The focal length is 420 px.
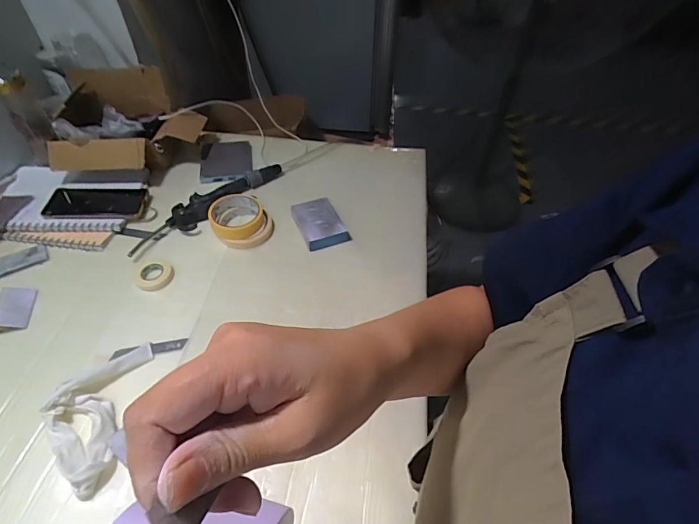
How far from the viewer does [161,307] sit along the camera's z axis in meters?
0.62

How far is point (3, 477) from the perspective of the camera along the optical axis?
1.517ft

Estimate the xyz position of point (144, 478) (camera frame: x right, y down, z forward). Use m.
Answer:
(-0.067, 0.071, 0.136)

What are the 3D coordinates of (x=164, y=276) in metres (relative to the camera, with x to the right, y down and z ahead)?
(-0.287, 0.023, 0.649)

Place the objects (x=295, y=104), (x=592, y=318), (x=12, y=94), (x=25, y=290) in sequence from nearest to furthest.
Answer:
(x=592, y=318), (x=25, y=290), (x=12, y=94), (x=295, y=104)

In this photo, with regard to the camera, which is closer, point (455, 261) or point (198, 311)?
point (198, 311)

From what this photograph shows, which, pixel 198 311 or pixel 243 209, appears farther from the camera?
pixel 243 209

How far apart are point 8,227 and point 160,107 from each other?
1.124 ft

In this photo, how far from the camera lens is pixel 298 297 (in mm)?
639

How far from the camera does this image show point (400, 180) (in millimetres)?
790

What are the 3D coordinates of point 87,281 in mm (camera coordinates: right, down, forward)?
(-403, 30, 643)

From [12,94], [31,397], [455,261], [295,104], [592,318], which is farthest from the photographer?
[455,261]

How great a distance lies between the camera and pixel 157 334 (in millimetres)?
587

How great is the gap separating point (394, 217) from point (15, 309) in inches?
23.61

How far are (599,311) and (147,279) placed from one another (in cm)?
61.4

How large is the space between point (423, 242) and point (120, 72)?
64.3 cm

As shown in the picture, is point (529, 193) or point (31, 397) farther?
point (529, 193)

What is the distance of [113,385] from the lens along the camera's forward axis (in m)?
0.53

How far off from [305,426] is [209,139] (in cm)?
84.5

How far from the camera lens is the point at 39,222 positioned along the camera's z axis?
70.0cm

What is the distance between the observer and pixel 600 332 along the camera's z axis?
0.638 ft

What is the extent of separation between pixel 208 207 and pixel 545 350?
0.62m

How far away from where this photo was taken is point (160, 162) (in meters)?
0.81
